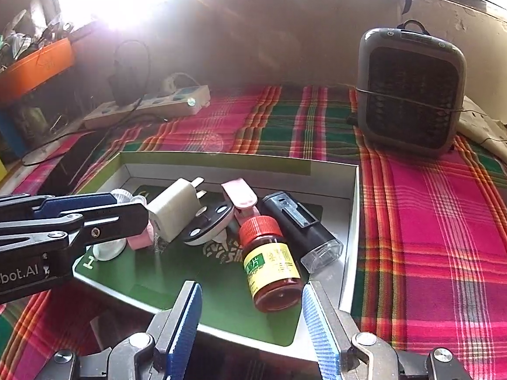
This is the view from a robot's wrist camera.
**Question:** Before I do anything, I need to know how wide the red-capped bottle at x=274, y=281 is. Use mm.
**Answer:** 27 mm

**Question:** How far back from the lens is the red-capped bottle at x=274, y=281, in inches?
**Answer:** 5.5 in

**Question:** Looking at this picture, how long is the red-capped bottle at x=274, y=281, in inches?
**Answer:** 2.4 in

